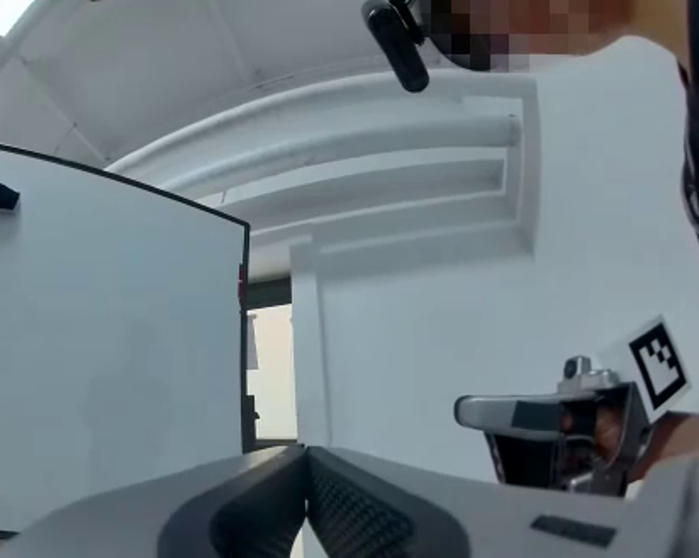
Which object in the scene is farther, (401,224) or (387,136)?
(401,224)

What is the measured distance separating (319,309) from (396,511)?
96.3cm

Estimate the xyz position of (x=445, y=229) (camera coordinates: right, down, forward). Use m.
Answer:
(0.433, -0.226, 1.159)

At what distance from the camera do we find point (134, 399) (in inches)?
15.46

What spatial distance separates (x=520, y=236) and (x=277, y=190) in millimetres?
1127

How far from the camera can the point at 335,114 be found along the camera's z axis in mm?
907

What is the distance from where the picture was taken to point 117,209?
51.1 centimetres

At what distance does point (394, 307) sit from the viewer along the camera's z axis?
1017mm

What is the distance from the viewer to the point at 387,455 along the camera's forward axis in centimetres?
78.1

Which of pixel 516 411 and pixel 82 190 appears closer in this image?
pixel 516 411

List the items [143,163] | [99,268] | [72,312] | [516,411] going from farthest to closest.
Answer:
[143,163] > [99,268] > [72,312] > [516,411]

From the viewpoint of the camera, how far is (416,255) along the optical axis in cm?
111.2

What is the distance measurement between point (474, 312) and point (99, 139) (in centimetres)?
305.7

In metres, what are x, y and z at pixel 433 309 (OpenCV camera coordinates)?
(0.333, 0.115, 1.003)

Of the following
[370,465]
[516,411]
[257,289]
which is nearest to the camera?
[370,465]

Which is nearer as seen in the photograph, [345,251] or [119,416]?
[119,416]

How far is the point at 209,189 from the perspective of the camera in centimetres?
101.5

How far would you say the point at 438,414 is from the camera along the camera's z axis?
83.3cm

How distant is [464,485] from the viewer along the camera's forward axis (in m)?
0.059

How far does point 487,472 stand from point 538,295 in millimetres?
724

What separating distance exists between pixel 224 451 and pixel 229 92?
2331mm

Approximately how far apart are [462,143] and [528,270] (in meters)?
0.598

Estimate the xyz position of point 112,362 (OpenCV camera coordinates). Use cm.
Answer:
(-50.4, 16.4, 38.7)
